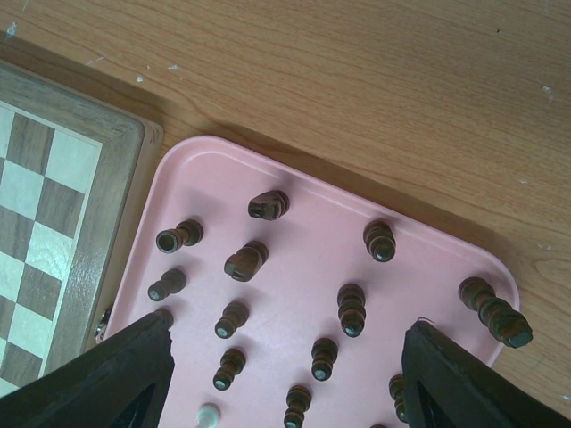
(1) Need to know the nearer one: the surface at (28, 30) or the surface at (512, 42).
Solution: surface at (512, 42)
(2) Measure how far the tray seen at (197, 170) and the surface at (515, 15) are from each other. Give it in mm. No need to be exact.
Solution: 192
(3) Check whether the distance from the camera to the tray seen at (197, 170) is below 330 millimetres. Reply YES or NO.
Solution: YES
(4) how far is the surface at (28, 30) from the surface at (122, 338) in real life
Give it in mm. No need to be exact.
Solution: 257
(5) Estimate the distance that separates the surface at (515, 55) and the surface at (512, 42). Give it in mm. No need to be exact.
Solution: 7
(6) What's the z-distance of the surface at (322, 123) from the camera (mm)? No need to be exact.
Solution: 203
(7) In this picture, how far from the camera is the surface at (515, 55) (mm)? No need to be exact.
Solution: 179
